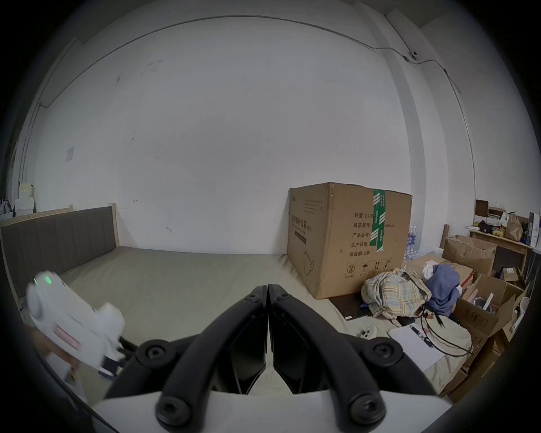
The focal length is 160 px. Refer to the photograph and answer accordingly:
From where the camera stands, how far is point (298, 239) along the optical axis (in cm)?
93.3

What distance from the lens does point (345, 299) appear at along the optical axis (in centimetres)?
59.7

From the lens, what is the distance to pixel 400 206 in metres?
0.619

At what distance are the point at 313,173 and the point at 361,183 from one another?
473 mm

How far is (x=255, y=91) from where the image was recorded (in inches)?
40.49

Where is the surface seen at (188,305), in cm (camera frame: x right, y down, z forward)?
(-32.0, 34.7, 51.6)

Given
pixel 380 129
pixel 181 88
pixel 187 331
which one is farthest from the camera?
pixel 380 129

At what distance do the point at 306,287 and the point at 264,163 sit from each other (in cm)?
85.8

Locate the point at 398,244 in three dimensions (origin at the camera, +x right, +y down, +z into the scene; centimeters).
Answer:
(65.3, 14.1, 64.3)

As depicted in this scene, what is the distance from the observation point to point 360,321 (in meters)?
0.445

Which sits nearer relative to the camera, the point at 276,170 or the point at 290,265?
the point at 290,265

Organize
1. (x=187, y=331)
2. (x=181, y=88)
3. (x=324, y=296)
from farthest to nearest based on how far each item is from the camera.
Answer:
(x=181, y=88), (x=324, y=296), (x=187, y=331)

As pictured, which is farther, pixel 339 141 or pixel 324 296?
pixel 339 141

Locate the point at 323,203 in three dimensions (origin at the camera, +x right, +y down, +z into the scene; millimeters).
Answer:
(210, -51, 608)

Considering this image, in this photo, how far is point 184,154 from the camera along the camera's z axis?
1.029 m

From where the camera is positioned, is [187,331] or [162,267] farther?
[162,267]

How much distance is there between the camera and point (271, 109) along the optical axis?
1065 mm

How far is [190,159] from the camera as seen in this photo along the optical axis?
3.421 ft

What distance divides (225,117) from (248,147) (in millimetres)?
312

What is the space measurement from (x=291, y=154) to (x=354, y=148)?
23.27 inches

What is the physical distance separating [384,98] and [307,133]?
3.876 ft

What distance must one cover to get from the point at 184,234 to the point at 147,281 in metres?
0.530

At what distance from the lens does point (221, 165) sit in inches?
42.53
